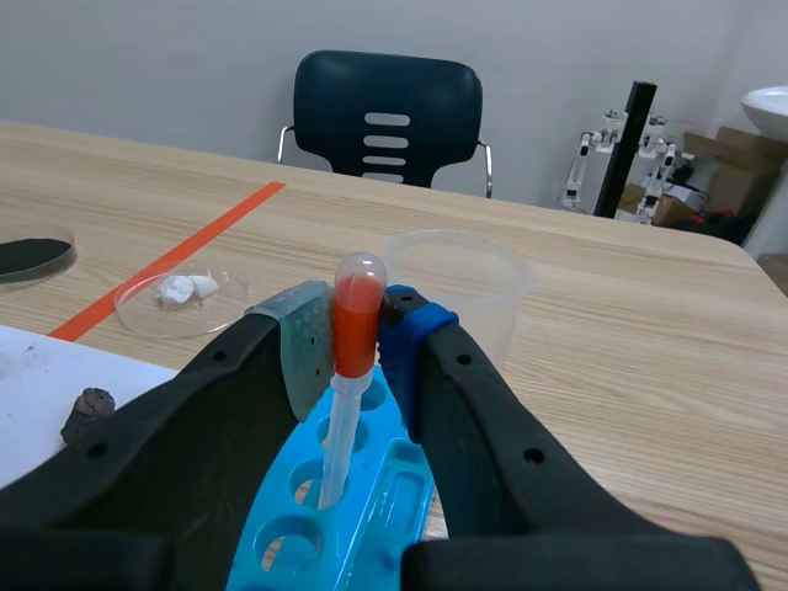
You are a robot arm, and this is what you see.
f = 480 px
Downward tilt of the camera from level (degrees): 33
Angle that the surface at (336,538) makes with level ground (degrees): 4
